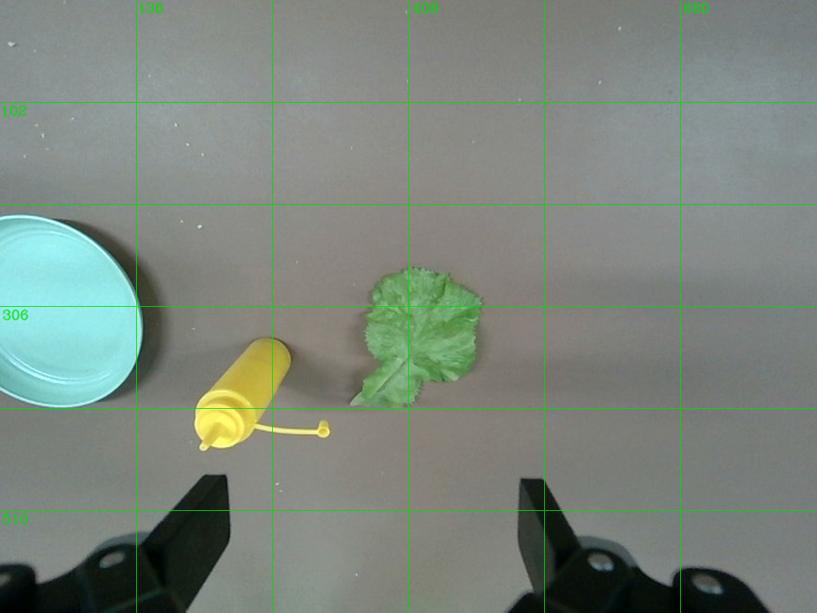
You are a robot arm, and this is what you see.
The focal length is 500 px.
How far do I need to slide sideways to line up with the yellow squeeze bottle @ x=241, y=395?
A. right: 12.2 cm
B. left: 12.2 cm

B. left: 12.2 cm

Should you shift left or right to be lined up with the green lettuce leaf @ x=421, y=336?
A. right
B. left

A. right

